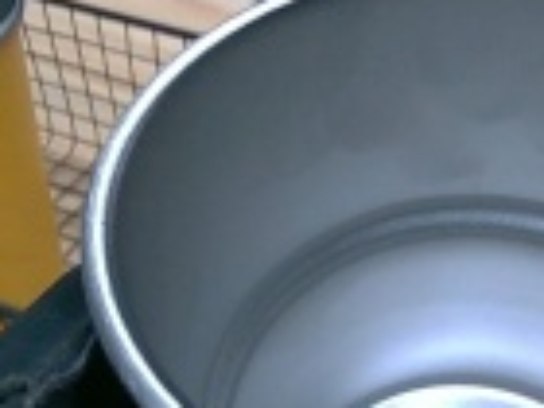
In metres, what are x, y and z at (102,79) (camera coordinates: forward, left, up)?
(0.453, 0.082, 0.062)

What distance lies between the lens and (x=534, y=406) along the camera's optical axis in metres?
0.122

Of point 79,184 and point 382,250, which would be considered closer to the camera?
point 382,250

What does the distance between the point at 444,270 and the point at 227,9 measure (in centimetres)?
41.4

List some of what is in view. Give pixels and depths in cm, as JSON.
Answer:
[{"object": "steel cup", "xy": [522, 367], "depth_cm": 12.2}]

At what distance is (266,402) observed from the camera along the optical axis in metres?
0.110

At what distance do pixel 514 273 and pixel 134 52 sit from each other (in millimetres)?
380

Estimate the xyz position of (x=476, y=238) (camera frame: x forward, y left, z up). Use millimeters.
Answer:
(115, -28, -5)

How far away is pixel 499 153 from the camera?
0.106 meters

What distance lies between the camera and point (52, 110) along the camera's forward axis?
0.432 meters

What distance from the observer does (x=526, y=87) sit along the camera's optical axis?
0.099 metres

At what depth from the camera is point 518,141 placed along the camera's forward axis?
0.104 m

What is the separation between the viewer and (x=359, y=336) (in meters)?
0.120

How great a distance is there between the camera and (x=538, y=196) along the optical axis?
108mm
